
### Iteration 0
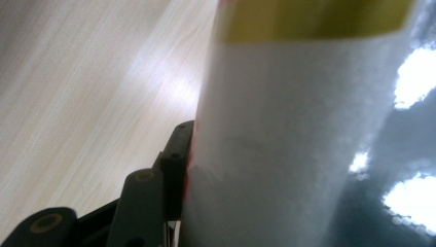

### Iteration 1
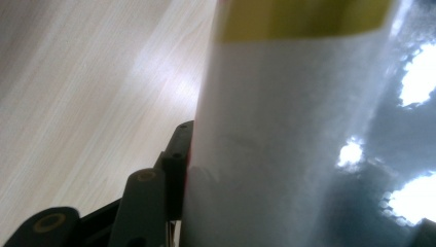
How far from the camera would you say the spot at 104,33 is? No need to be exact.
181 mm.
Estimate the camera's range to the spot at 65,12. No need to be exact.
146 mm.
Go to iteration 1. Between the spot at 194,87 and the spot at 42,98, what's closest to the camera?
The spot at 42,98.
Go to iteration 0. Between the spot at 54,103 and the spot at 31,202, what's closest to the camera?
The spot at 54,103.
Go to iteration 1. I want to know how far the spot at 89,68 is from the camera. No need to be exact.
186 mm.
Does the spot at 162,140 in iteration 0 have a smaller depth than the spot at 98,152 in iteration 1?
No.
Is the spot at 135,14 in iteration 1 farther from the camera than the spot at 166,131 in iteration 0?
No.
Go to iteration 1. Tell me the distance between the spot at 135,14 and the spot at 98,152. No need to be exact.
157 mm.
